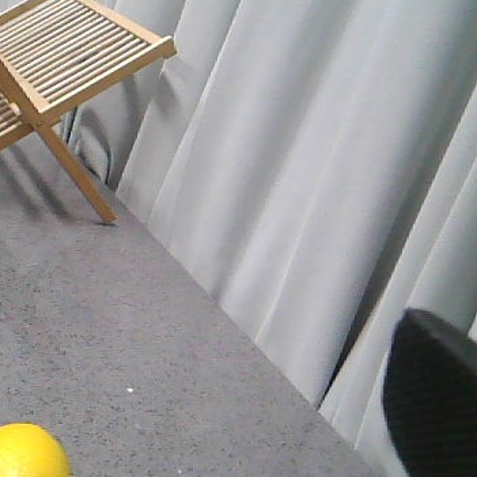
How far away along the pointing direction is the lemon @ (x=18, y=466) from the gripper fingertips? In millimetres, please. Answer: 190 millimetres
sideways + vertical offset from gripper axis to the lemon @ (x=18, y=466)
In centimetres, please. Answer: left 7.4 centimetres, down 20.6 centimetres
